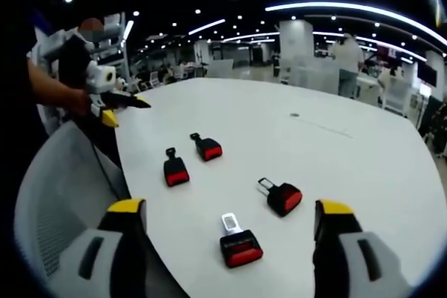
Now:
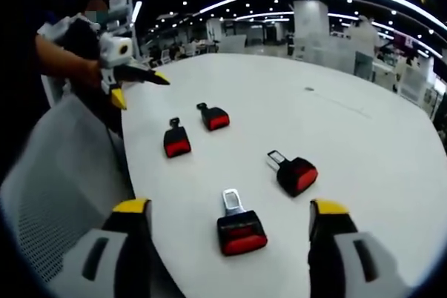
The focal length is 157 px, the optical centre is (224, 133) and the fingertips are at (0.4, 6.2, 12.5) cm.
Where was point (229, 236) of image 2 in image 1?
[231, 251]
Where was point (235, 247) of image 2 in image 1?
[236, 260]
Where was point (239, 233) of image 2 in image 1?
[239, 249]
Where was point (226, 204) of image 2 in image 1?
[225, 226]
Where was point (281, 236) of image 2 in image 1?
[274, 249]
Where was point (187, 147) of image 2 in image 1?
[186, 177]
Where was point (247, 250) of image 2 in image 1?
[247, 261]
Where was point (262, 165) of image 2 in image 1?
[254, 191]
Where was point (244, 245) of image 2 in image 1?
[244, 258]
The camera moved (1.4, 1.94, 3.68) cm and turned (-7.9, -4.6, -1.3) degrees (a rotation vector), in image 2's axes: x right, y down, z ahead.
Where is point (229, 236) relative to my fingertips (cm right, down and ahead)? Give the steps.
Match in image 1: (231, 251)
Lens distortion: too large to triangulate
Depth by eye ≈ 13.9 cm
Right of the camera ≈ 0.5 cm
Down from the camera ≈ 10.8 cm
Offset = (right, down, depth) - fingertips = (0.5, 10.8, 13.9) - (0.4, 6.2, 12.5) = (0.1, 4.6, 1.4) cm
If I closed now, would that point be between the fingertips? no
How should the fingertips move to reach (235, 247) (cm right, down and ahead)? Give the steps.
Match in image 1: (236, 260)
Lens distortion: too large to triangulate
Depth by eye ≈ 13.1 cm
Right of the camera ≈ 1.1 cm
Down from the camera ≈ 12.0 cm
Offset = (right, down, depth) - fingertips = (1.1, 12.0, 13.1) - (0.4, 6.2, 12.5) = (0.7, 5.8, 0.6) cm
If I closed now, would that point be between the fingertips? no
